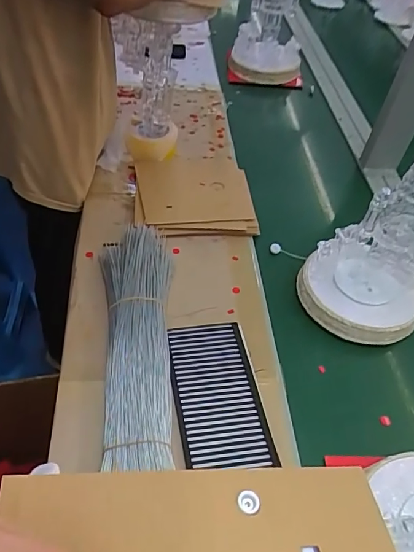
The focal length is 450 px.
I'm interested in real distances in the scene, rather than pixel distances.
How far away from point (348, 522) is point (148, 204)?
0.827 metres

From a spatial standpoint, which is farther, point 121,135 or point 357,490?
point 121,135

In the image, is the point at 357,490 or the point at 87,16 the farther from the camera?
the point at 87,16

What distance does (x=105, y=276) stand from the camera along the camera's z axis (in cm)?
76.0

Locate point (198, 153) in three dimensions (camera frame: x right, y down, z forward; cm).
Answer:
(-2.1, -27.9, 105.2)

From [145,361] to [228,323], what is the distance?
17.3 centimetres

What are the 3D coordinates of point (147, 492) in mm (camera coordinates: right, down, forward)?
(-33, 121, 240)

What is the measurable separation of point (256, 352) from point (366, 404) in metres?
0.210

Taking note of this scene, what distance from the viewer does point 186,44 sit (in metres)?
1.396

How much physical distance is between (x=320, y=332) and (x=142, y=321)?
32.5 centimetres

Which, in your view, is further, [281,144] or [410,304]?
[281,144]

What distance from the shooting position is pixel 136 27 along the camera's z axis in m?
0.744

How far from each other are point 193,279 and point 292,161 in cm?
58.8

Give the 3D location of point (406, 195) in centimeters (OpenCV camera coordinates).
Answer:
(27.1, -10.8, 64.3)

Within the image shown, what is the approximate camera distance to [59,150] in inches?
31.71

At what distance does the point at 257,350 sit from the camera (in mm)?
715

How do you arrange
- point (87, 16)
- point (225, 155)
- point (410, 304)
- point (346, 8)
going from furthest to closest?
1. point (346, 8)
2. point (225, 155)
3. point (410, 304)
4. point (87, 16)

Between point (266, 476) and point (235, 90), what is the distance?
1193 mm

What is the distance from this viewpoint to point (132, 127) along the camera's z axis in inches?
38.86

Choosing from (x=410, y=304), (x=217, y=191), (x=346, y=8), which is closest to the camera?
(x=410, y=304)

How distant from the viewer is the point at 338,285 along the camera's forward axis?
0.788 m

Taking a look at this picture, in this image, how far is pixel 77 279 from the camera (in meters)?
0.774

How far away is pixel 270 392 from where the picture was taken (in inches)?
26.86
